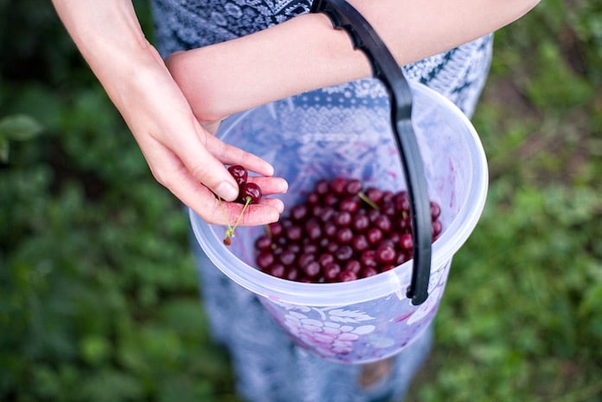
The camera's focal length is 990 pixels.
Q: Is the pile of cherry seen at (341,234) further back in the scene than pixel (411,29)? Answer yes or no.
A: yes
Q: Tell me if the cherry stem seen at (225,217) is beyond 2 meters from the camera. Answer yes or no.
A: no
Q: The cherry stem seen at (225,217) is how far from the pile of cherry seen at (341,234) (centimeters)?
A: 16.4
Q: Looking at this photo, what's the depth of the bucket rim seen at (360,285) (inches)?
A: 31.5
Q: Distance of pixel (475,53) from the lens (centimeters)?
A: 91.8
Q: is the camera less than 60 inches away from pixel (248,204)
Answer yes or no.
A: yes
